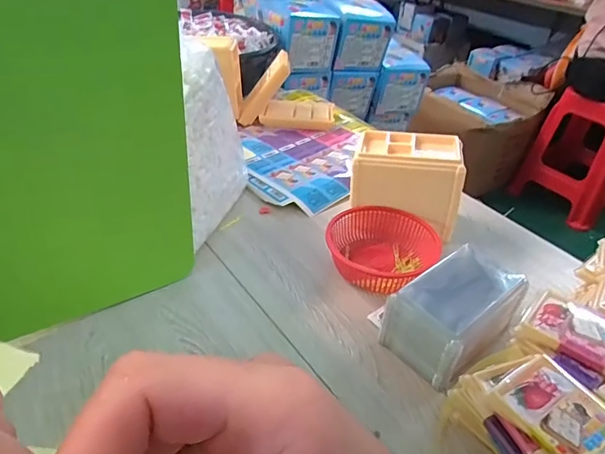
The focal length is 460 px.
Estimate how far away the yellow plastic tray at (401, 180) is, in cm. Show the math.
Edge pixels: (350, 186), (463, 186)
True span ≈ 15.3 cm
Apparent span = 463 - 350 = 113 px
Depth = focal length × true span / apparent span = 460 × 15.3 / 113 = 62.3 cm
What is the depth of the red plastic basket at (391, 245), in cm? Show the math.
Edge pixels: (326, 243), (442, 243)
True span ≈ 14.2 cm
Apparent span = 442 - 326 = 116 px
Depth = focal length × true span / apparent span = 460 × 14.2 / 116 = 56.3 cm
